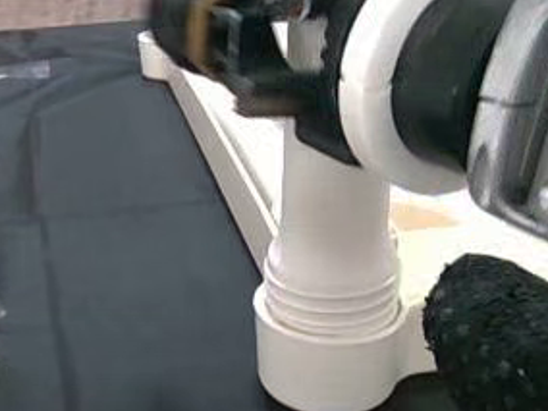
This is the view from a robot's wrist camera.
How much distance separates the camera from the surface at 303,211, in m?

About 0.252 metres

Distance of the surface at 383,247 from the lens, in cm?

About 26.3 centimetres

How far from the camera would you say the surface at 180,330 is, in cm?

About 32.1 centimetres

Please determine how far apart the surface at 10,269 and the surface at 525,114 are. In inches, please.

About 11.0 inches

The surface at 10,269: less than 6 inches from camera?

No

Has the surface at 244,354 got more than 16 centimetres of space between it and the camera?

Yes

